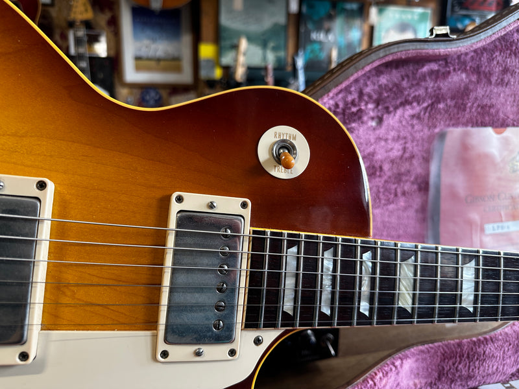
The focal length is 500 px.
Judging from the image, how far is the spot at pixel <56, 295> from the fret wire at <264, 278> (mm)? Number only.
111

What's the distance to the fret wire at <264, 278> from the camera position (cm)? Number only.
29

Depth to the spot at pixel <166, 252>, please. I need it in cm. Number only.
27

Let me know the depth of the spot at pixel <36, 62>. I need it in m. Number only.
0.26

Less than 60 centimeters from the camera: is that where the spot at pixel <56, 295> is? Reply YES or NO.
YES

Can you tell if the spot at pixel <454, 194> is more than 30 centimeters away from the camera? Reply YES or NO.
YES

